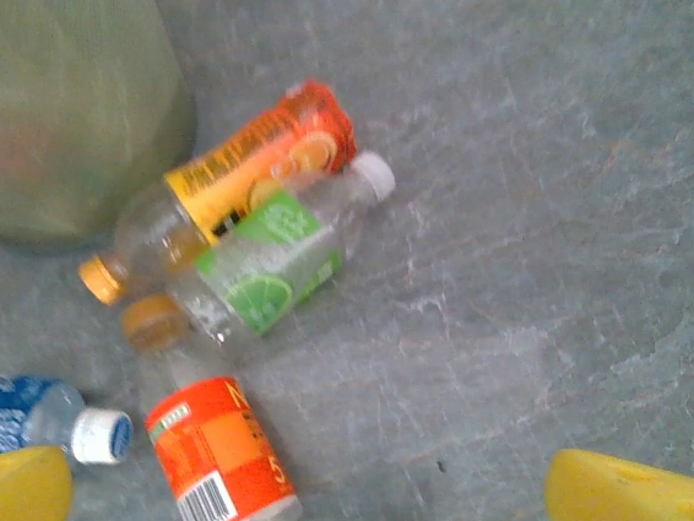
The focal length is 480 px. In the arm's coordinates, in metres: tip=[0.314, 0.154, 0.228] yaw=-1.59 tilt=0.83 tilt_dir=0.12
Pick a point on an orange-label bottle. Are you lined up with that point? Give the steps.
Orange-label bottle: at (258, 158)
Spot straight below the gripper: (361, 472)
Error right in the image ≈ -0.055 m
Error up in the image ≈ 0.188 m
Image right, in the arm's axes = (cos(yaw), sin(yaw)) = (cos(-1.59), sin(-1.59)) = (-0.019, -1.000)
Image up, in the arm's axes = (-sin(yaw), cos(yaw)) = (1.000, -0.019)
Move = error right · image right + error up · image up = -0.055 · (-0.019, -1.000) + 0.188 · (1.000, -0.019) = (0.189, 0.051) m
Target = tip + move = (0.314, 0.154) + (0.189, 0.051) = (0.503, 0.205) m
Length of the move = √(0.189² + 0.051²) = 0.196 m
Lined up (within 0.02 m)? 0.196 ≥ 0.02, so no
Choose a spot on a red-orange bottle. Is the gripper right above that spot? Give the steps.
Red-orange bottle: at (222, 466)
Spot straight below the gripper: (361, 472)
Error right in the image ≈ -0.067 m
Error up in the image ≈ 0.003 m
Image right, in the arm's axes = (cos(yaw), sin(yaw)) = (cos(-1.59), sin(-1.59)) = (-0.019, -1.000)
Image up, in the arm's axes = (-sin(yaw), cos(yaw)) = (1.000, -0.019)
Move = error right · image right + error up · image up = -0.067 · (-0.019, -1.000) + 0.003 · (1.000, -0.019) = (0.004, 0.067) m
Target = tip + move = (0.314, 0.154) + (0.004, 0.067) = (0.318, 0.221) m
Length of the move = √(0.004² + 0.067²) = 0.067 m
Lined up (within 0.02 m)? 0.067 ≥ 0.02, so no
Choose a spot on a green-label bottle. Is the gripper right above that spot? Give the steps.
Green-label bottle: at (271, 258)
Spot straight below the gripper: (361, 472)
Error right in the image ≈ -0.044 m
Error up in the image ≈ 0.118 m
Image right, in the arm's axes = (cos(yaw), sin(yaw)) = (cos(-1.59), sin(-1.59)) = (-0.019, -1.000)
Image up, in the arm's axes = (-sin(yaw), cos(yaw)) = (1.000, -0.019)
Move = error right · image right + error up · image up = -0.044 · (-0.019, -1.000) + 0.118 · (1.000, -0.019) = (0.119, 0.042) m
Target = tip + move = (0.314, 0.154) + (0.119, 0.042) = (0.433, 0.196) m
Length of the move = √(0.119² + 0.042²) = 0.126 m
Lined up (within 0.02 m)? 0.126 ≥ 0.02, so no
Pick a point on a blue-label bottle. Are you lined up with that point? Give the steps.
Blue-label bottle: at (14, 423)
Spot straight below the gripper: (361, 472)
Error right in the image ≈ -0.188 m
Error up in the image ≈ 0.024 m
Image right, in the arm's axes = (cos(yaw), sin(yaw)) = (cos(-1.59), sin(-1.59)) = (-0.019, -1.000)
Image up, in the arm's axes = (-sin(yaw), cos(yaw)) = (1.000, -0.019)
Move = error right · image right + error up · image up = -0.188 · (-0.019, -1.000) + 0.024 · (1.000, -0.019) = (0.028, 0.188) m
Target = tip + move = (0.314, 0.154) + (0.028, 0.188) = (0.342, 0.342) m
Length of the move = √(0.028² + 0.188²) = 0.190 m
Lined up (within 0.02 m)? 0.190 ≥ 0.02, so no
